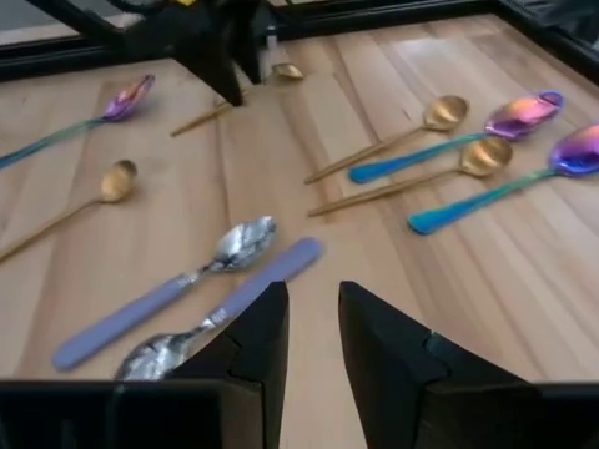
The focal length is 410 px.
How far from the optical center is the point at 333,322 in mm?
256

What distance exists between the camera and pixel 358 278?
278 millimetres

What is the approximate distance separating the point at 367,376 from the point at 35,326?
0.259 m

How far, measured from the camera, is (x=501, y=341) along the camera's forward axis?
0.800 feet

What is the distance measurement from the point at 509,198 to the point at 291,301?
0.635 ft

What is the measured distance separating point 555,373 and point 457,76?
0.338 meters

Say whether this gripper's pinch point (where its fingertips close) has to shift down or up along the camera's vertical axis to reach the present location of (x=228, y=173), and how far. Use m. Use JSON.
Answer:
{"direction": "up", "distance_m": 0.064}

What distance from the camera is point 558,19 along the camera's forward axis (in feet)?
1.595

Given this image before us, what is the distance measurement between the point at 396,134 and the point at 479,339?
0.697 ft

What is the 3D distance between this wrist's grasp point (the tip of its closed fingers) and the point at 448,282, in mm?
190

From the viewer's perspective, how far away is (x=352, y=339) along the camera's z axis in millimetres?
96

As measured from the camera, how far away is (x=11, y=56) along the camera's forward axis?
51.6 centimetres

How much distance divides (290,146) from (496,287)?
0.212 meters

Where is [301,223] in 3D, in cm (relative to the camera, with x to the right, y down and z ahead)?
(0.1, 0.0, 31.4)

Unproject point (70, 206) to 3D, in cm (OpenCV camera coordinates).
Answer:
(-19.7, -1.6, 33.8)

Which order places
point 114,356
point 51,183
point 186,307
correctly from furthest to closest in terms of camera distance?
point 51,183
point 186,307
point 114,356

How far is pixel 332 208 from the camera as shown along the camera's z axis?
0.323 metres

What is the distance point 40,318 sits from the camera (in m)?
0.263

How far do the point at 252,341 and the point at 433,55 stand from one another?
51.0 cm

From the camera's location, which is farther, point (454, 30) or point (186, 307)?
point (454, 30)

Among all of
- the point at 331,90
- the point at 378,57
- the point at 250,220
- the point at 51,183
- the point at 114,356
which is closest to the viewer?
the point at 114,356

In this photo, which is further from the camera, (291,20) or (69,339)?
(291,20)

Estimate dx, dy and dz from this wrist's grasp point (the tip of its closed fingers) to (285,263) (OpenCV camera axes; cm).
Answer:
(-1.6, 0.8, 17.3)

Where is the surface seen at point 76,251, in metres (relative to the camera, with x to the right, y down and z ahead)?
(-0.172, 0.021, 0.302)

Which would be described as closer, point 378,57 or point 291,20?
point 378,57

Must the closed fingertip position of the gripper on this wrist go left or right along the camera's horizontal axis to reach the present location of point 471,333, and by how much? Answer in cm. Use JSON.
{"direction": "right", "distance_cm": 9.8}

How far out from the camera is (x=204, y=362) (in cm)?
6.2
